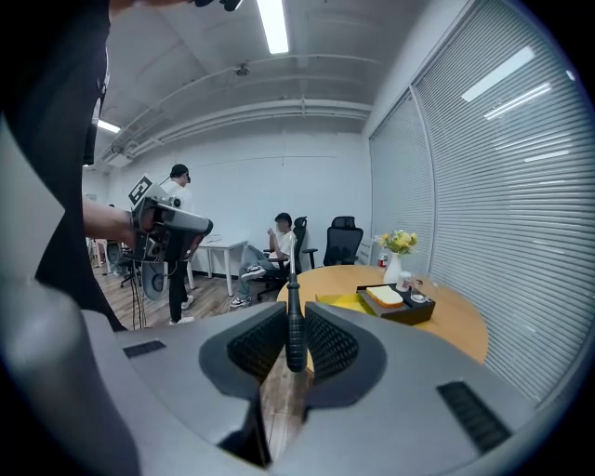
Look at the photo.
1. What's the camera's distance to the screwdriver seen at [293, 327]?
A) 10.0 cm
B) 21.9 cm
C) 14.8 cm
A
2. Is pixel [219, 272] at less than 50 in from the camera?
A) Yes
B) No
B
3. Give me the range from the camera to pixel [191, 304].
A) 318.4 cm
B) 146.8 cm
B
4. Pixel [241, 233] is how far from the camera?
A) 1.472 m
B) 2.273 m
B
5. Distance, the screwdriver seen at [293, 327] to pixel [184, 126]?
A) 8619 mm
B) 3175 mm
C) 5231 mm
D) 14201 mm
B
